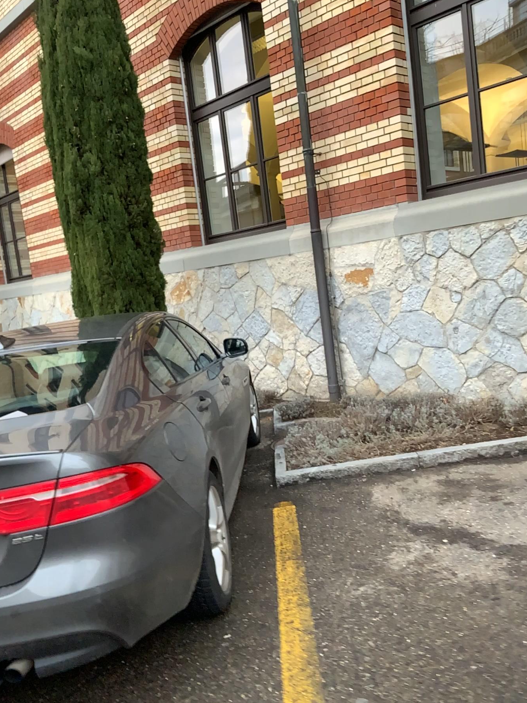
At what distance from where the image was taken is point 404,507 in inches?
145

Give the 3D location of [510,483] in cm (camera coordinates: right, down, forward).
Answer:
(147, 79, 377)

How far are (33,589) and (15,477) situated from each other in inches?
14.2

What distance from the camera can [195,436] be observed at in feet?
8.98

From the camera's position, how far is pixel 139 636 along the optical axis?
8.18 feet

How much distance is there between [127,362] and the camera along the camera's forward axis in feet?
9.29

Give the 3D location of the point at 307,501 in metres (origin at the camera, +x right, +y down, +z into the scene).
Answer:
(0.28, 0.97, 4.07)

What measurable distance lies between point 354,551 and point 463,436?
71.1 inches

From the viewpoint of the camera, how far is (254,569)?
318cm

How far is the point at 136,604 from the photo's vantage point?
2193 mm

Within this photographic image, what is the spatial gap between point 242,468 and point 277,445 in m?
0.32

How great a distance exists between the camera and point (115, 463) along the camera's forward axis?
2360mm

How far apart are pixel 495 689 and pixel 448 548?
41.3 inches

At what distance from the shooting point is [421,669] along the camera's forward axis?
2229mm

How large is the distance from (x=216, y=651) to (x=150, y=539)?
648mm

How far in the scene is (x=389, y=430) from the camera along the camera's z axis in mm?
4786

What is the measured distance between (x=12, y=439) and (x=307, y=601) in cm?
145

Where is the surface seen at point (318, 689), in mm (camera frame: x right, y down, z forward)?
(192, 1178, 2198)
